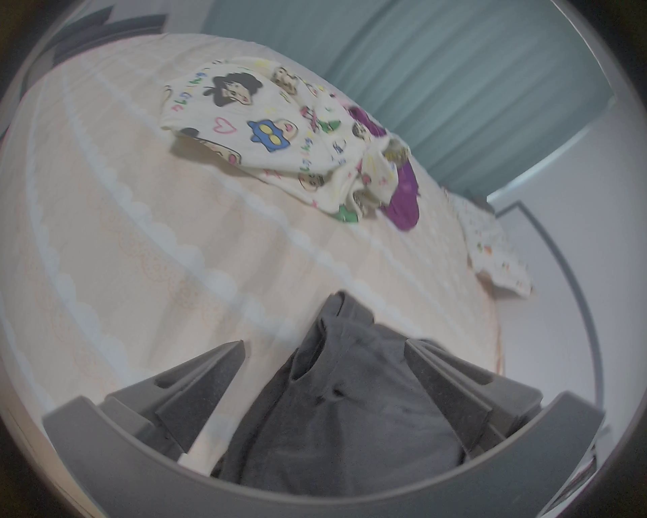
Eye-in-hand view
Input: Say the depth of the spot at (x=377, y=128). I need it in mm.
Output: 295 millimeters.
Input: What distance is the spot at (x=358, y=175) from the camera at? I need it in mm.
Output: 204 millimeters.
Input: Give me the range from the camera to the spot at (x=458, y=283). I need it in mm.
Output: 392 millimeters.
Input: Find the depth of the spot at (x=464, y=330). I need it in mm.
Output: 318 millimeters.
